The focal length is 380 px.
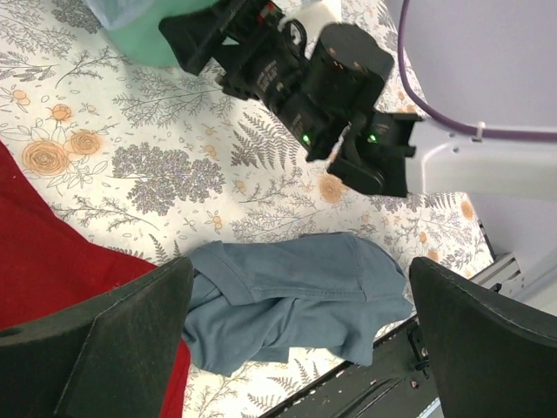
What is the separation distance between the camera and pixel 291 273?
447mm

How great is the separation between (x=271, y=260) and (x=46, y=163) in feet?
0.84

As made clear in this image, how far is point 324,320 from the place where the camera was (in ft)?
1.51

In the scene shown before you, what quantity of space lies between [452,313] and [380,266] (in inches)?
16.10

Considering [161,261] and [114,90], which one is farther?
[114,90]

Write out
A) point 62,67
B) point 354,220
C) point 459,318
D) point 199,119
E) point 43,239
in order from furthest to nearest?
point 354,220, point 199,119, point 62,67, point 43,239, point 459,318

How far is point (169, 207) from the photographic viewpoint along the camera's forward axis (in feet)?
1.46

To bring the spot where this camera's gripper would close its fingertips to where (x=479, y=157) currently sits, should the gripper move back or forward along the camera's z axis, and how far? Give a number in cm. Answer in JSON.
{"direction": "forward", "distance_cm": 15.7}

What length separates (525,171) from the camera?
0.29 meters

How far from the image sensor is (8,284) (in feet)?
1.00

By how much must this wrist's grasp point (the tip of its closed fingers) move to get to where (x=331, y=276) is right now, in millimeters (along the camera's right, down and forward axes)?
(55, 63, 309)

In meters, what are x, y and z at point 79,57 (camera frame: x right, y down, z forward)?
(-0.226, -0.173, 0.445)

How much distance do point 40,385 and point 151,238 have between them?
37.0 centimetres

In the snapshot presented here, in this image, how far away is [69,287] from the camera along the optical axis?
33.8 centimetres

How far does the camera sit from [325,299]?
44.4 cm

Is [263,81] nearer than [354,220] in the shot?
Yes

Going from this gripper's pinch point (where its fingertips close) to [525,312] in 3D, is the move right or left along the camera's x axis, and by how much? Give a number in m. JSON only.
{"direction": "right", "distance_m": 0.048}

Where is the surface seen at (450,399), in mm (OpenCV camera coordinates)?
(50, 56, 104)

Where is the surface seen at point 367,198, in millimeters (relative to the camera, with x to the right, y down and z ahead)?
(149, -16, 614)

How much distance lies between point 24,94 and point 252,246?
285mm

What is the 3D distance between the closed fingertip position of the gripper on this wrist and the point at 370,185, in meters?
0.22

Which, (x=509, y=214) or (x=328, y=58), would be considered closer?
(x=328, y=58)

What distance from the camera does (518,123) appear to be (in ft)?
2.41

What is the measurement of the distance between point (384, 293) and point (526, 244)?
1.650 ft

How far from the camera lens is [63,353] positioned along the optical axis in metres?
0.07

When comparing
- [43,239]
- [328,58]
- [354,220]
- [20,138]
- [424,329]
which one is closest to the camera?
[424,329]

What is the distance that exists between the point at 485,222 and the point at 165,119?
732 mm
